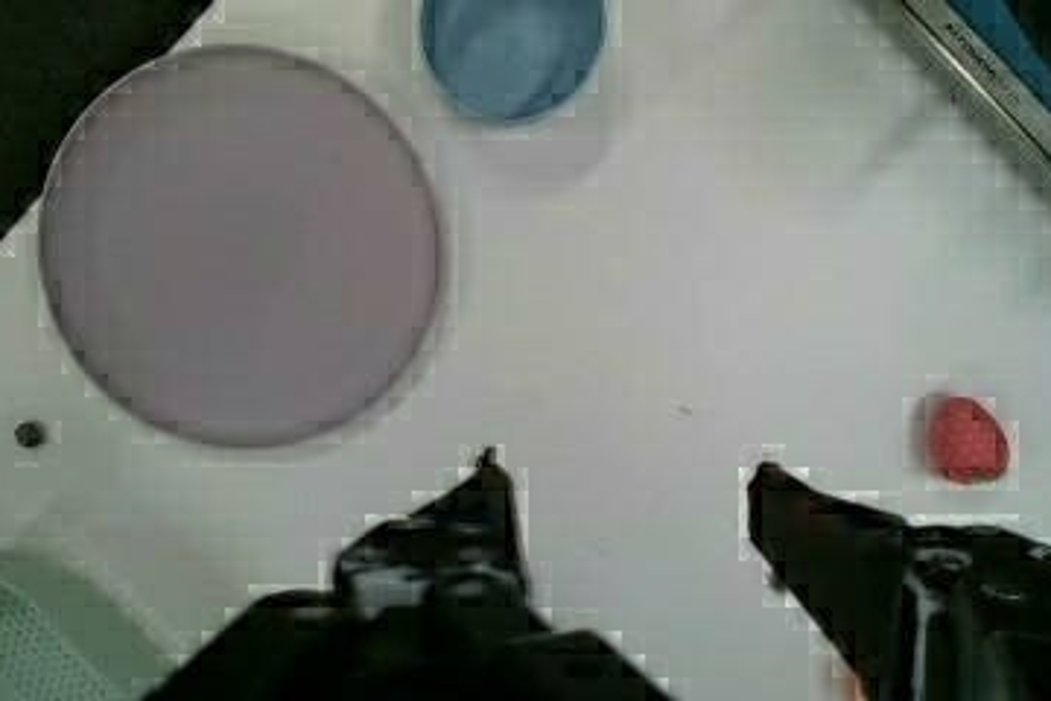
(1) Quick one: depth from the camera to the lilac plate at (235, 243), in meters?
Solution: 0.516 meters
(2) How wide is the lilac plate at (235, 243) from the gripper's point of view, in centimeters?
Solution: 22.5 centimeters
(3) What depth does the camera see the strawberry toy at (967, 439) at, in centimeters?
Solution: 53.7 centimeters
